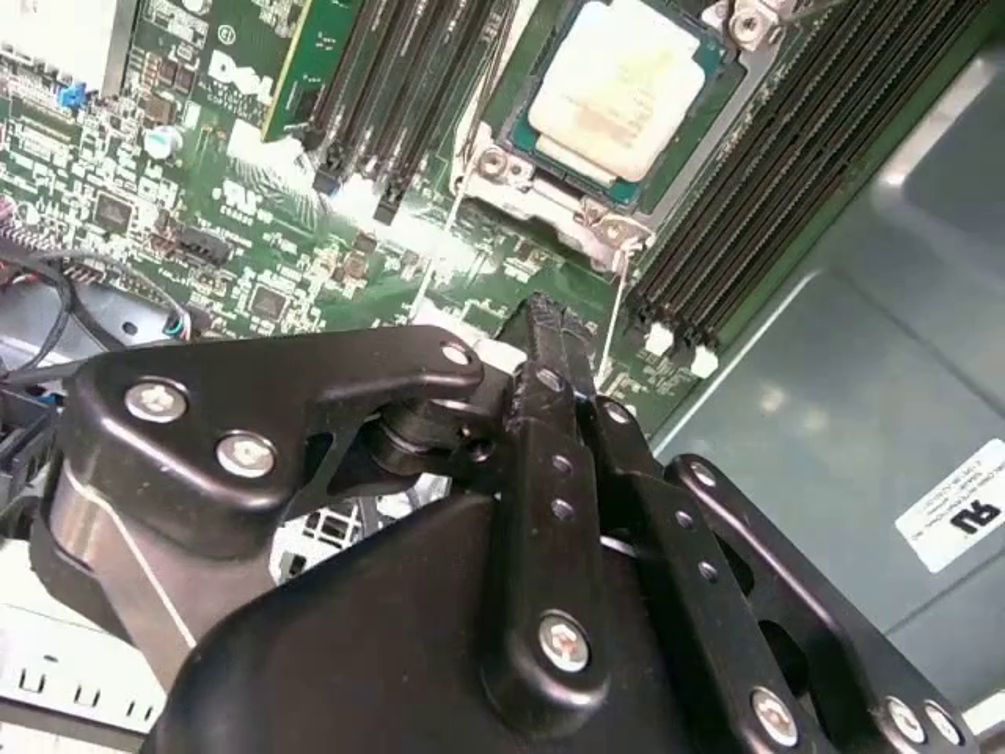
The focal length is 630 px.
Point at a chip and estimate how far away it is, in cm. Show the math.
Location: (113, 212)
Endpoints: (95, 209), (131, 218)
Size in pixels = √((131 − 95)² + (218 − 209)²) = 37 px
Actual size ≈ 1.2 cm
Distance = focal length × actual size / size in pixels = 630 × 1.2 / 37 = 20.4 cm
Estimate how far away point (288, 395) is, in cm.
8.2
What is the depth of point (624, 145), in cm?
19.3
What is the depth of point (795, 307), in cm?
21.9
